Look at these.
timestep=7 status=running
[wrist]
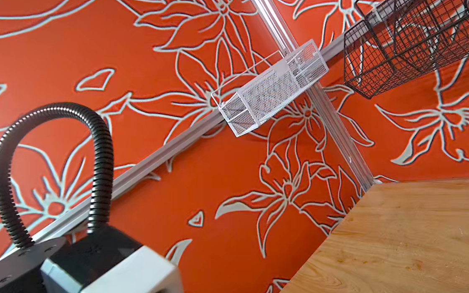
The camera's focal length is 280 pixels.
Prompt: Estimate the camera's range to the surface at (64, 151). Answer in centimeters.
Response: Somewhere near 63.0 cm.

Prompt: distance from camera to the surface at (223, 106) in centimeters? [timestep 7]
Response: Roughly 71.6 cm from the viewpoint.

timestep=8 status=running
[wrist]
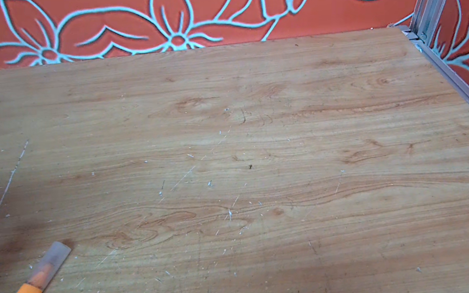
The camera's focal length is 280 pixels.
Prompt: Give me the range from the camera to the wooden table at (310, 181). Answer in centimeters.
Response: About 28.4 cm from the camera.

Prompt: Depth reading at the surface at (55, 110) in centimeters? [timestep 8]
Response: It's about 43.5 cm away.

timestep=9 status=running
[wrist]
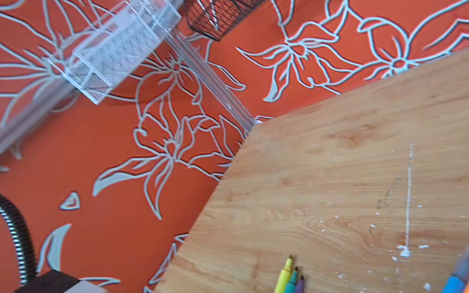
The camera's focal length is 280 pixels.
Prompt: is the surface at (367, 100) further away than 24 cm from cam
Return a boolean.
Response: true

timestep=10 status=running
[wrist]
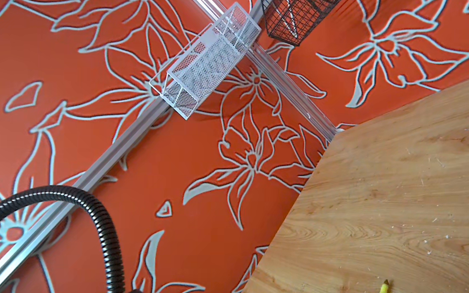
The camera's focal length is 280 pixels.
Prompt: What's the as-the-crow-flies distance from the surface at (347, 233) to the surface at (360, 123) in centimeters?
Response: roughly 41.2 cm

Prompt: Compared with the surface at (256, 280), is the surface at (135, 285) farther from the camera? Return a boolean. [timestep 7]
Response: false

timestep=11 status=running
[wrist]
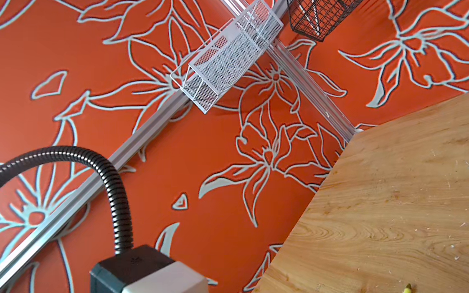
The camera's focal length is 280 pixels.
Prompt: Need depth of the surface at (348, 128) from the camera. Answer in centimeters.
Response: Roughly 84.0 cm from the viewpoint.

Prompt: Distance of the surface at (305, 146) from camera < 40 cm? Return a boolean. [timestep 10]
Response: false

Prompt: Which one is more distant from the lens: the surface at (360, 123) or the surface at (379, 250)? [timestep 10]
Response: The more distant is the surface at (360, 123).

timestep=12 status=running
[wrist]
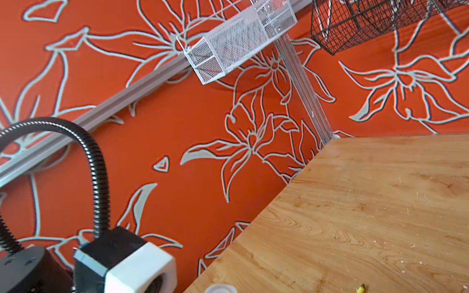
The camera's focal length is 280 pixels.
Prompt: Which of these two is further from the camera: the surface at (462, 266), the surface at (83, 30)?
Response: The surface at (83, 30) is deeper.

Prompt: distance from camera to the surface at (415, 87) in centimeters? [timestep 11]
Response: Close to 61.1 cm.

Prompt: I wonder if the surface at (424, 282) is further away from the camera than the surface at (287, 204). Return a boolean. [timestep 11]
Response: false

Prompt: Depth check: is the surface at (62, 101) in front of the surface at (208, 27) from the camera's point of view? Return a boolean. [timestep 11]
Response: true

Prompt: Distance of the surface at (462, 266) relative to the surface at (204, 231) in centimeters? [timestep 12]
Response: That's roughly 57.8 cm.

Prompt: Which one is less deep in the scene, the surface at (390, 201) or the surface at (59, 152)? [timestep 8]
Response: The surface at (390, 201) sits closer.

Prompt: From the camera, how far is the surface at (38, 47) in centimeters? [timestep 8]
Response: Around 55.9 cm.

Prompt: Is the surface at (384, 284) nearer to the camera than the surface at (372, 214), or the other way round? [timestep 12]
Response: Pretty sure it's the surface at (384, 284).

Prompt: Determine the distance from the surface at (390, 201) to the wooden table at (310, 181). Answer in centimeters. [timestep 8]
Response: It comes to 8.0 cm.

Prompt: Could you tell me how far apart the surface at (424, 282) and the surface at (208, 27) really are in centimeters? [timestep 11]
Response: Approximately 74.7 cm.

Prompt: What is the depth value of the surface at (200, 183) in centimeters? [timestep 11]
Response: Its depth is about 72.0 cm.

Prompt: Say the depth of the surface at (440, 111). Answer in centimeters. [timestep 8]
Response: Maybe 32.6 cm.

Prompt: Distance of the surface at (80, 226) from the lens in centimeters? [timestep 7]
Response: I'd say 61.0 cm.

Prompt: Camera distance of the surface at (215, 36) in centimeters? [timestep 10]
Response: Maybe 68.0 cm.

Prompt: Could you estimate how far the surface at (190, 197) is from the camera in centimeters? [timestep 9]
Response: I'd estimate 82.9 cm.

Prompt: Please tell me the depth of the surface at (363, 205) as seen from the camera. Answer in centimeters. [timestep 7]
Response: Its depth is about 75.3 cm.

